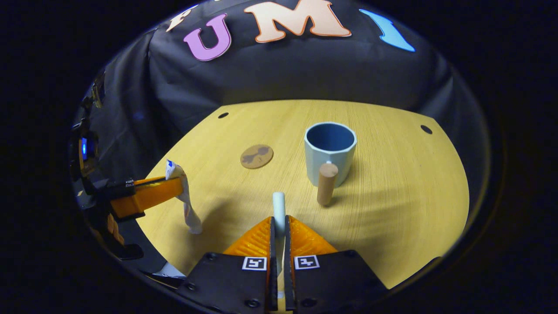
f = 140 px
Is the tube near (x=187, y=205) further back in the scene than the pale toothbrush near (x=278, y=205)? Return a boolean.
True
